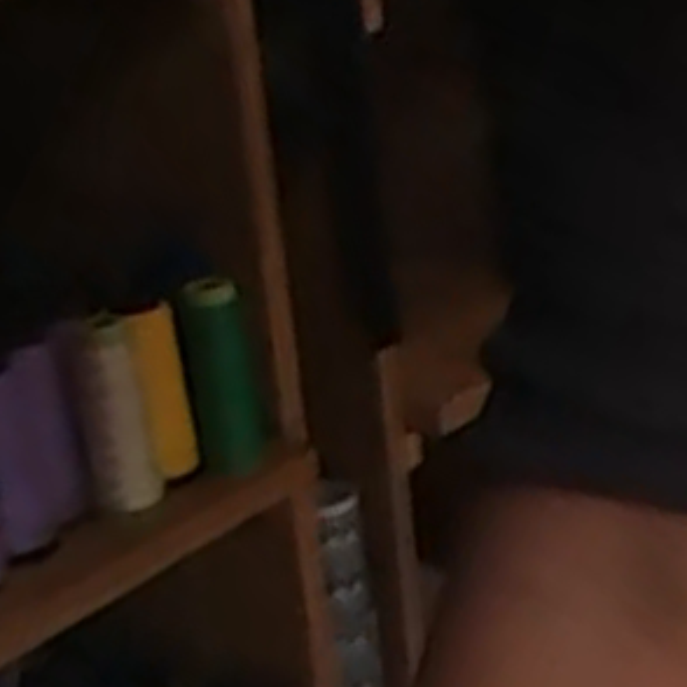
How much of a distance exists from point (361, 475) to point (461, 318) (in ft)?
0.428

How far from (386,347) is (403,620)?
0.221 meters

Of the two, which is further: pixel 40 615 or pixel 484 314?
pixel 484 314

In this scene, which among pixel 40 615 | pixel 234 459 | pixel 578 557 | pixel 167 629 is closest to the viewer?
pixel 578 557

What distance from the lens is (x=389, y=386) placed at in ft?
3.568

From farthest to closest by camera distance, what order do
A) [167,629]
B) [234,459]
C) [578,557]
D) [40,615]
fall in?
[167,629], [234,459], [40,615], [578,557]

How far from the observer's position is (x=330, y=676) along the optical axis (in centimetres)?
108.8

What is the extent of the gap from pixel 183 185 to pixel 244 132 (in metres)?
0.062

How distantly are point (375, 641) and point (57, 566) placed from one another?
333mm

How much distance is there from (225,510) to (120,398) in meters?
0.104

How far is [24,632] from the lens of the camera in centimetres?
81.9

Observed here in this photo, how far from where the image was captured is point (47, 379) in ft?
2.916

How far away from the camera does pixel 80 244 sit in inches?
38.75

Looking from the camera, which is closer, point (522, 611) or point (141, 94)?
point (522, 611)

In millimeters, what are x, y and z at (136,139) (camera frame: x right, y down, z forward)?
(-129, -126, 1004)

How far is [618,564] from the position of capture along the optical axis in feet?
0.927

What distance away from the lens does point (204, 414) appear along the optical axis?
3.154 ft

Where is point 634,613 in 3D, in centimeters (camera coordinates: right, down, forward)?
(5.3, 4.9, 28.3)

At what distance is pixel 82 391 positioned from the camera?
0.905 metres

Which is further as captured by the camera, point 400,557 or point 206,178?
point 400,557

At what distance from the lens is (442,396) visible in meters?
1.119

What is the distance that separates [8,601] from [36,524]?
2.35 inches

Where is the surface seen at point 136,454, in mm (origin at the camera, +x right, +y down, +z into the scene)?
(-120, 64, 916)
